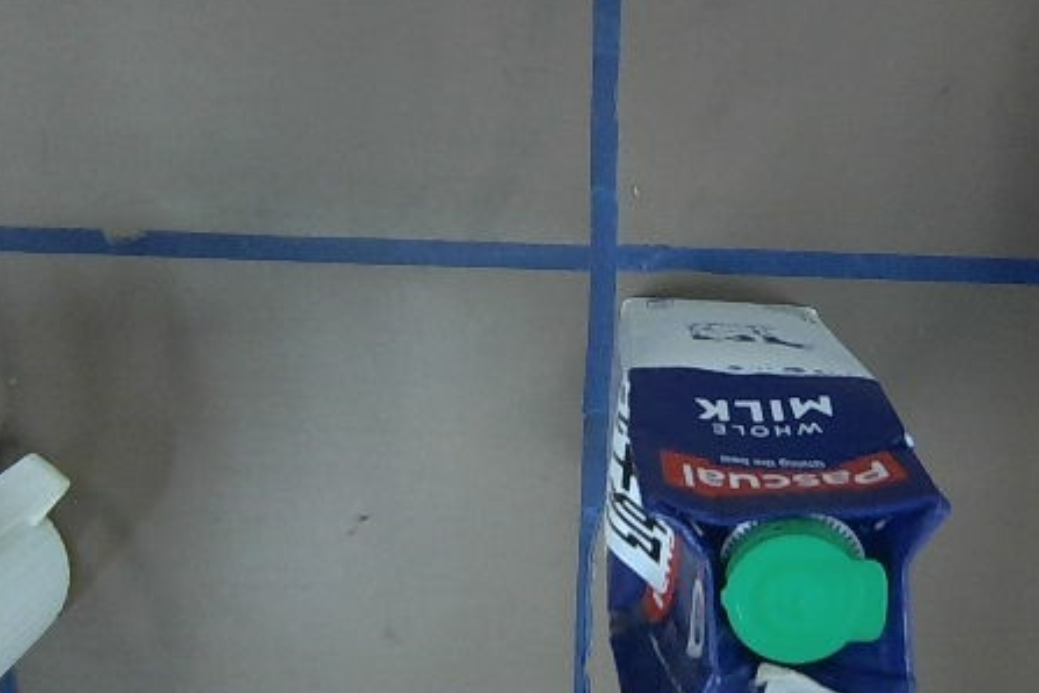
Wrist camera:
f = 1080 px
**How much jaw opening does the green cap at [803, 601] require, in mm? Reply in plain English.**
To grasp the green cap at [803, 601], the gripper must open about 36 mm.

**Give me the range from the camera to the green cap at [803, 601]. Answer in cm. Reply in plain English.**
Seen from the camera, the green cap at [803, 601] lies at a depth of 23.4 cm.

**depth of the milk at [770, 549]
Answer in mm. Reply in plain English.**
The distance between the lens and the milk at [770, 549] is 233 mm.

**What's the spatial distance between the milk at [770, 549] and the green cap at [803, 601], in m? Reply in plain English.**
The segment joining the milk at [770, 549] and the green cap at [803, 601] has a length of 0.014 m.

